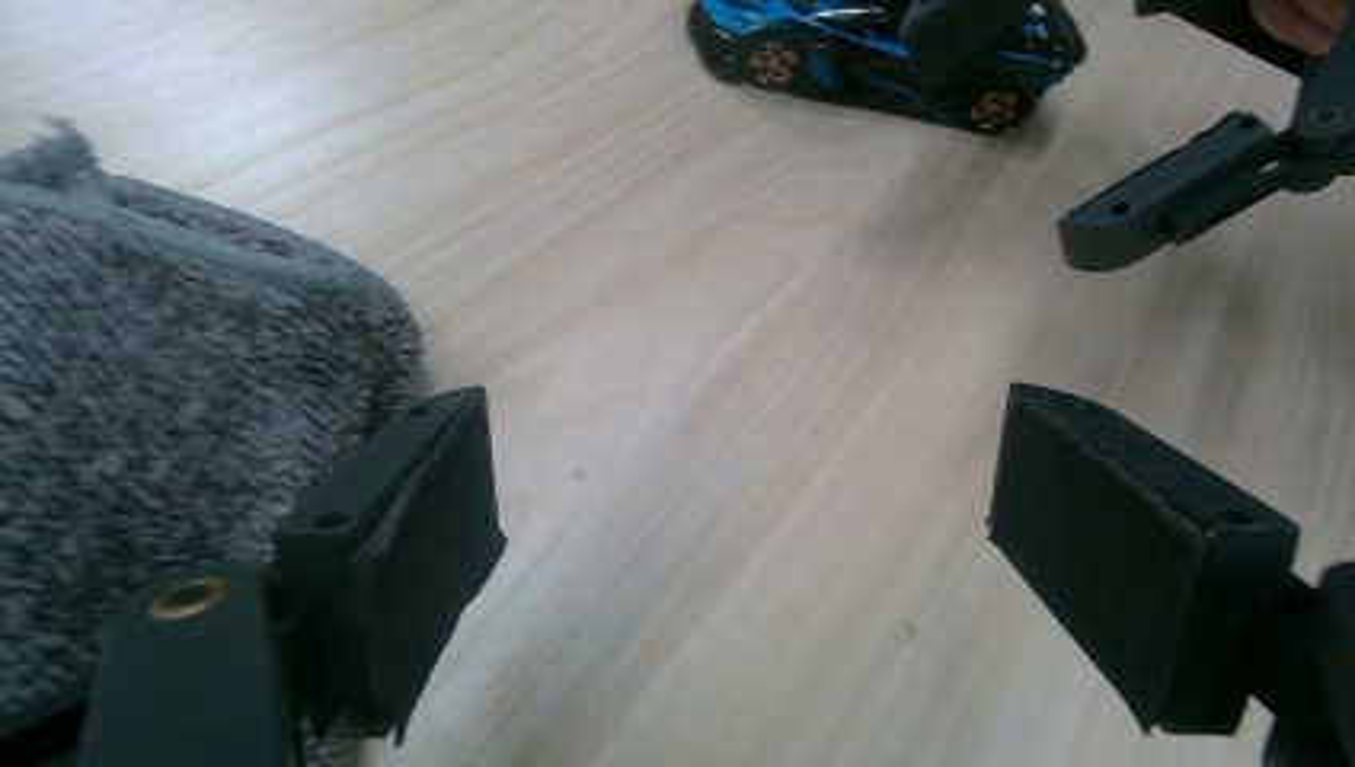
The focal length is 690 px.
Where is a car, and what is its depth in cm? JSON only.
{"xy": [835, 52], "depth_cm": 25.4}
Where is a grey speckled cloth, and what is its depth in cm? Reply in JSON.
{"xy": [209, 346], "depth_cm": 12.6}
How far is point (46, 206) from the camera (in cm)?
12.2
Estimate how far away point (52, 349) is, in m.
0.113
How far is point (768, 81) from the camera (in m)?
0.265
